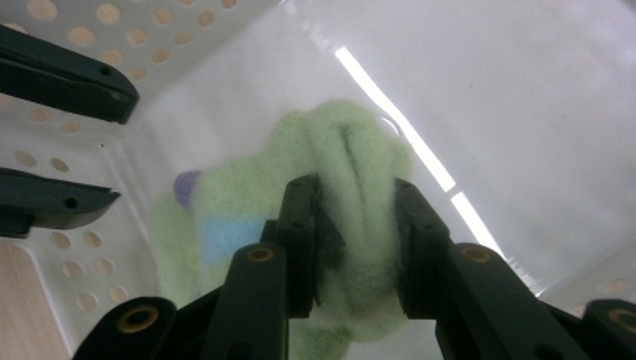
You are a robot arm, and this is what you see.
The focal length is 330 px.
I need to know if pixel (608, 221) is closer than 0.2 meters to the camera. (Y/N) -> Y.
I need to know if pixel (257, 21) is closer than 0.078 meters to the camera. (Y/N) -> N.
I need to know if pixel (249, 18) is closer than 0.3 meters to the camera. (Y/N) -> Y.
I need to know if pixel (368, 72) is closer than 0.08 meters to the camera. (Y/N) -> N.
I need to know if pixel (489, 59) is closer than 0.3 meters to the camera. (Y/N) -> Y.
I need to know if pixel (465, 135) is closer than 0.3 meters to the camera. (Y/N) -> Y.
